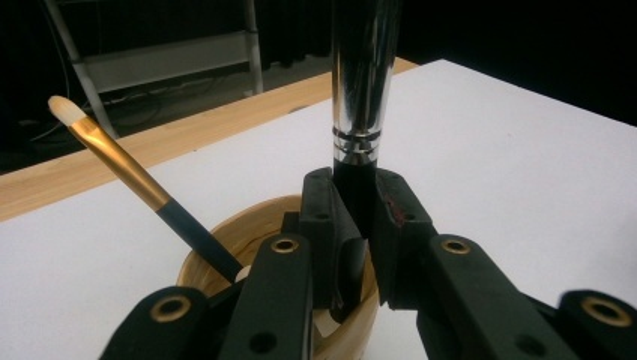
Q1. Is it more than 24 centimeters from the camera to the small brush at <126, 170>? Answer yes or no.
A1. No.

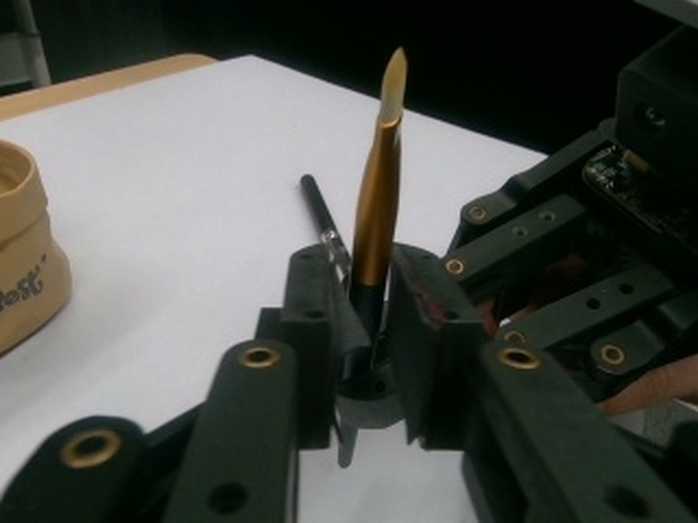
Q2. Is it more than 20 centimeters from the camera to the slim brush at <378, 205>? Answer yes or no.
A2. No.

